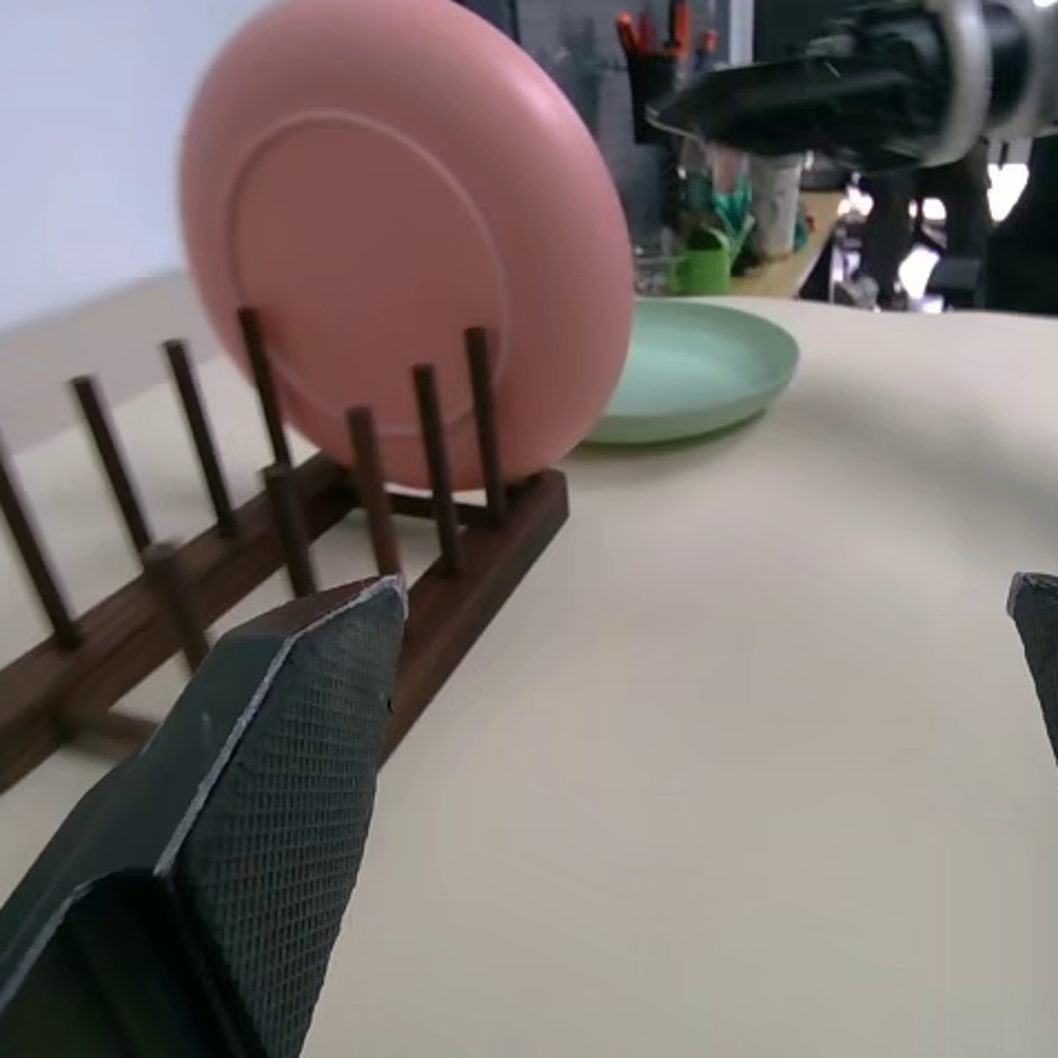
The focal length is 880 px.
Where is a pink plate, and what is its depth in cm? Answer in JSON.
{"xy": [398, 187], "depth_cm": 29.1}
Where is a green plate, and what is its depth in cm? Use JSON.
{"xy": [708, 369], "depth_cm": 53.0}
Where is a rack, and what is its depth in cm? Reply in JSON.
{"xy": [47, 702], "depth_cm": 26.1}
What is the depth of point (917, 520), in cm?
36.8
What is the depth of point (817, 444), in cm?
43.7
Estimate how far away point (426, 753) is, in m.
0.26
